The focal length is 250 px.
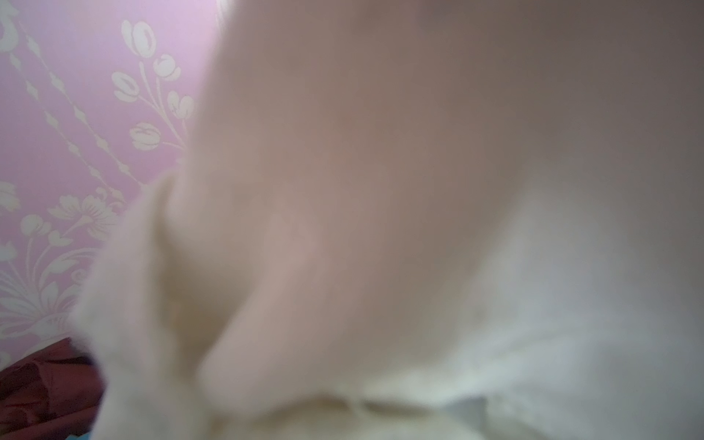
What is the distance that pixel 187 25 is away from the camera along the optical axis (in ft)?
0.71

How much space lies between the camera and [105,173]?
0.23 meters

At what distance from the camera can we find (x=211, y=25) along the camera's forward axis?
0.740 feet

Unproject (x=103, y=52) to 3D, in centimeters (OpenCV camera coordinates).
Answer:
(-19.7, -12.2, 19.7)

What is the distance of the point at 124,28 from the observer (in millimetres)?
198

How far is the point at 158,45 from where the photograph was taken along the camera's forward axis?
0.21 metres

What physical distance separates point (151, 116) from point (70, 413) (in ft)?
0.88

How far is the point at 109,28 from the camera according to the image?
0.19 m

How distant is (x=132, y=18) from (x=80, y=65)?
0.05m

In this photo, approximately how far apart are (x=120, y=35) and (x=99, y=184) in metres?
0.12

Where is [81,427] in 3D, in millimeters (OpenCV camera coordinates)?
(-241, 178, 222)

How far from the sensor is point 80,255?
0.795ft

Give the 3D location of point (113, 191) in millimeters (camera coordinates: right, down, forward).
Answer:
(-226, -22, 236)

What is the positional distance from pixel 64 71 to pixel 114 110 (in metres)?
0.03

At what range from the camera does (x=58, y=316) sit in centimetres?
25.2

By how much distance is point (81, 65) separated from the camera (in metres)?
0.19
